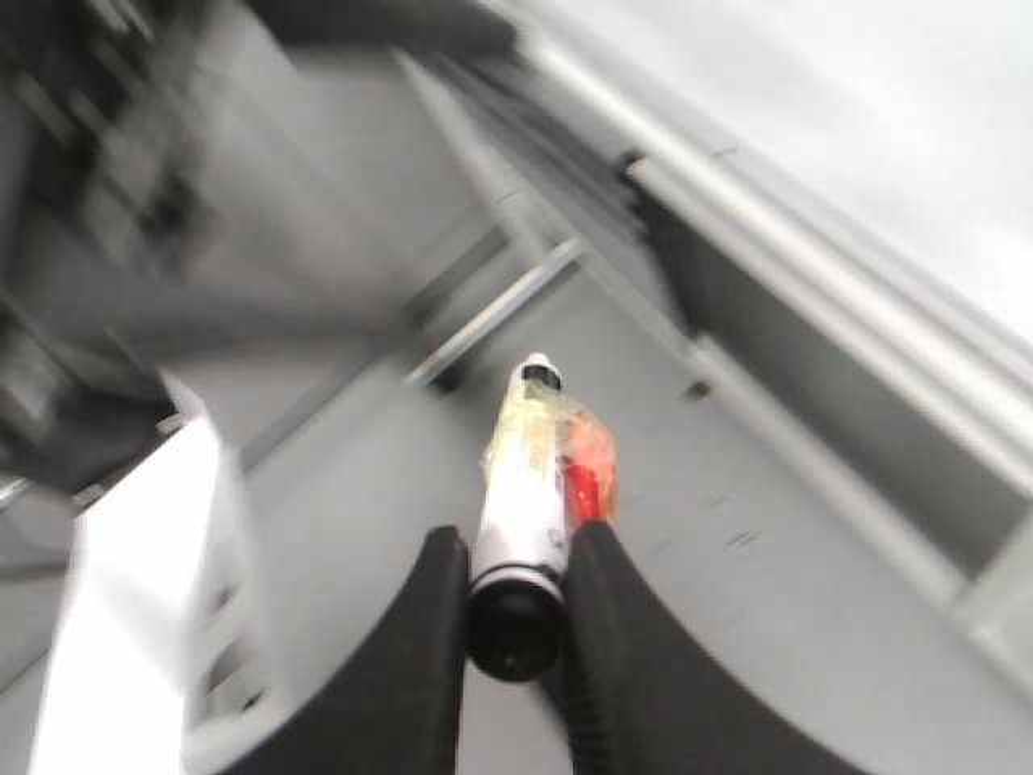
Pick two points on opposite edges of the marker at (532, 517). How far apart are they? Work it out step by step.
True size ≈ 1.3 cm
Endpoints: (483, 515), (565, 519)
Size in the image = √((565 - 483)² + (519 - 515)²) = 82 px
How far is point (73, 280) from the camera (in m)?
0.172
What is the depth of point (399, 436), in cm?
136.1
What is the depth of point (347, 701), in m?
0.072
